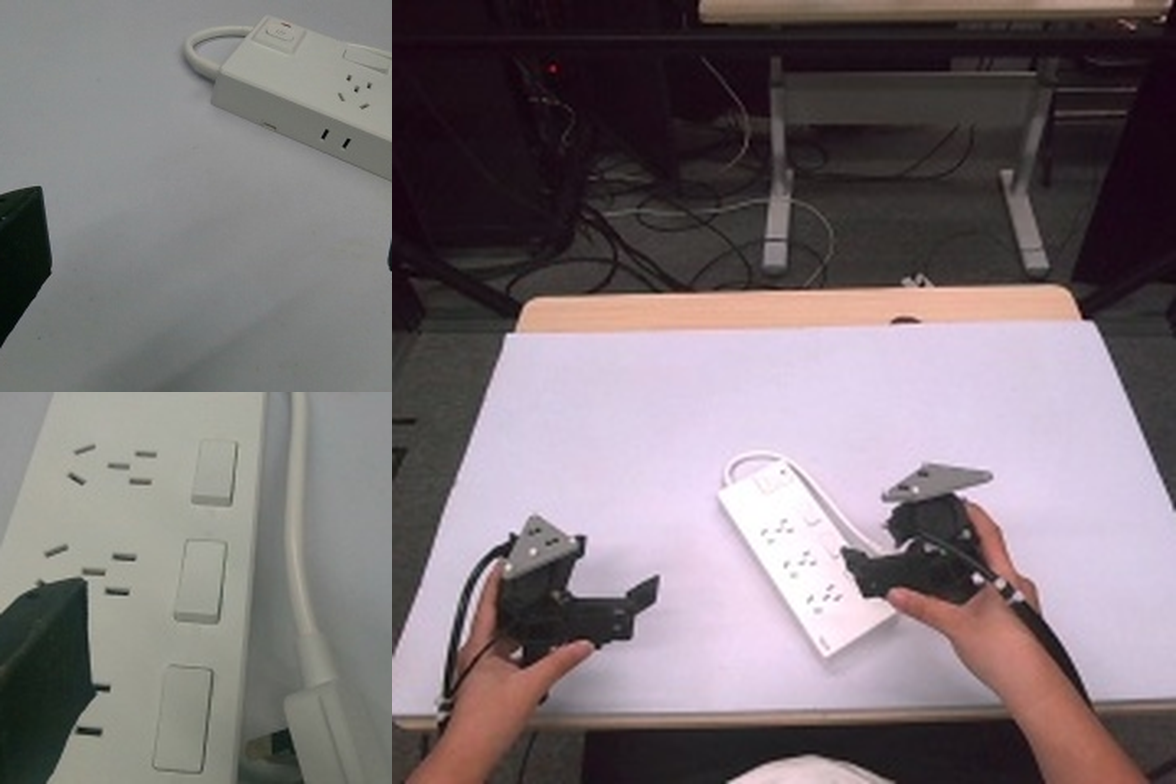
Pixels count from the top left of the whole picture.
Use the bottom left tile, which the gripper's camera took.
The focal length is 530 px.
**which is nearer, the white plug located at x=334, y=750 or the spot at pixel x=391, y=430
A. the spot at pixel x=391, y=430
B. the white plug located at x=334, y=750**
B.

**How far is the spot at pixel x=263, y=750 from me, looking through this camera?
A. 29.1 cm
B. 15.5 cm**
B.

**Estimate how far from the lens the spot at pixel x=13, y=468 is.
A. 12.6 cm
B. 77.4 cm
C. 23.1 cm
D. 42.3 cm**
C.

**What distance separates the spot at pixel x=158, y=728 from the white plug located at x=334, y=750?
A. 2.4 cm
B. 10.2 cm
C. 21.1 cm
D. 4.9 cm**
D.

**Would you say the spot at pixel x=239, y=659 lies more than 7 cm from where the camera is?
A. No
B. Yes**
B.

